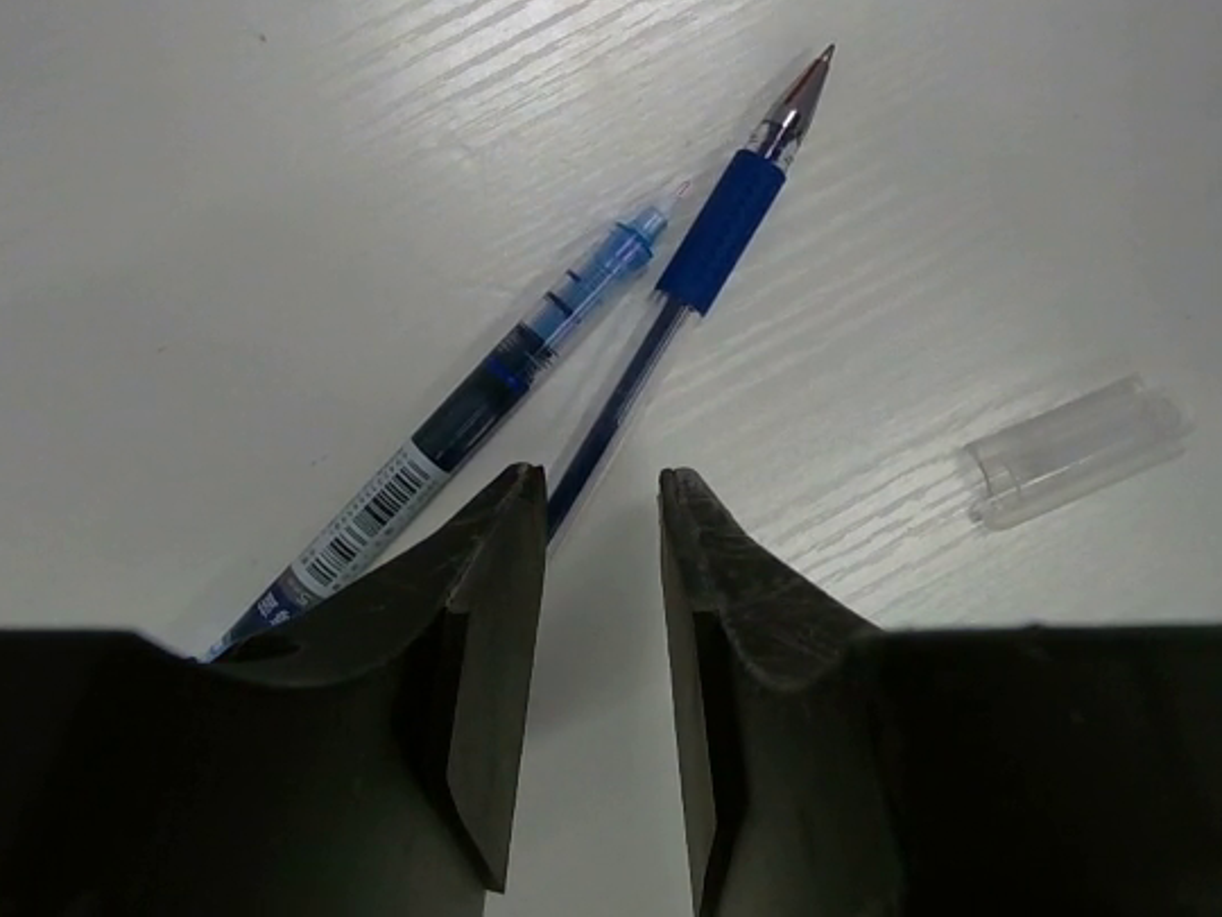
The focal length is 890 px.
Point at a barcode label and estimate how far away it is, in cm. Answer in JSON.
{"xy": [379, 515], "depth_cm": 15.0}
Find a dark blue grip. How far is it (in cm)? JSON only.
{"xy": [750, 182], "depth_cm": 15.6}
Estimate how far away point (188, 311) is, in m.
0.149
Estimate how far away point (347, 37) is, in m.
0.150
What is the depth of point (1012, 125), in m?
0.168
